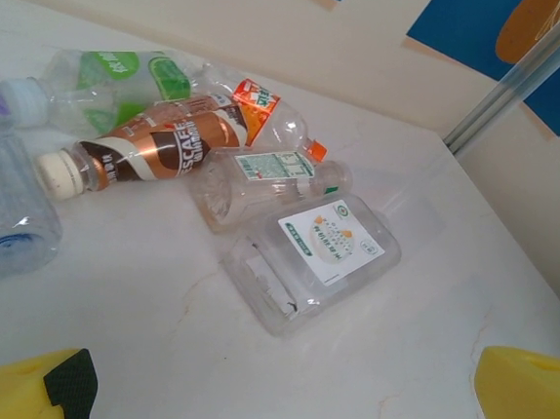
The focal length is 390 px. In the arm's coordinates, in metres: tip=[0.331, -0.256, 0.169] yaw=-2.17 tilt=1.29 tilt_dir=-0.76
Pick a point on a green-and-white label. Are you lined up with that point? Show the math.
Green-and-white label: at (280, 166)
Spot straight below the gripper: below the picture
Error right in the picture ~ 0.046 m
Error up in the picture ~ 0.218 m
Picture right, in the arm's axes = (cos(yaw), sin(yaw)) = (cos(-2.17), sin(-2.17)) = (-0.564, -0.826)
Picture up, in the arm's axes = (-sin(yaw), cos(yaw)) = (0.826, -0.564)
Move = error right * picture right + error up * picture up = 0.046 * (-0.564, -0.826) + 0.218 * (0.826, -0.564) = (0.154, -0.161) m
Target = tip + move = (0.331, -0.256) + (0.154, -0.161) = (0.485, -0.417) m
Distance to move = sqrt(0.154**2 + (-0.161)**2) = 0.223 m
Lined up (within 0.02 m)? 0.223 >= 0.02, so no
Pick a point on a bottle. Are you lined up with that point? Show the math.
Bottle: at (89, 93)
Spot straight below the gripper: below the picture
Error right in the picture ~ -0.108 m
Error up in the picture ~ 0.230 m
Picture right, in the arm's axes = (cos(yaw), sin(yaw)) = (cos(-2.17), sin(-2.17)) = (-0.564, -0.826)
Picture up, in the arm's axes = (-sin(yaw), cos(yaw)) = (0.826, -0.564)
Move = error right * picture right + error up * picture up = -0.108 * (-0.564, -0.826) + 0.230 * (0.826, -0.564) = (0.251, -0.041) m
Target = tip + move = (0.331, -0.256) + (0.251, -0.041) = (0.582, -0.297) m
Distance to move = sqrt(0.251**2 + (-0.041)**2) = 0.254 m
Lined up (within 0.02 m)? 0.254 >= 0.02, so no
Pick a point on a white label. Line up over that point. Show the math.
White label: at (330, 239)
Spot straight below the gripper: below the picture
Error right in the picture ~ 0.096 m
Error up in the picture ~ 0.165 m
Picture right, in the arm's axes = (cos(yaw), sin(yaw)) = (cos(-2.17), sin(-2.17)) = (-0.564, -0.826)
Picture up, in the arm's axes = (-sin(yaw), cos(yaw)) = (0.826, -0.564)
Move = error right * picture right + error up * picture up = 0.096 * (-0.564, -0.826) + 0.165 * (0.826, -0.564) = (0.082, -0.172) m
Target = tip + move = (0.331, -0.256) + (0.082, -0.172) = (0.413, -0.428) m
Distance to move = sqrt(0.082**2 + (-0.172)**2) = 0.191 m
Lined up to begin with (within 0.02 m)? 0.191 >= 0.02, so no
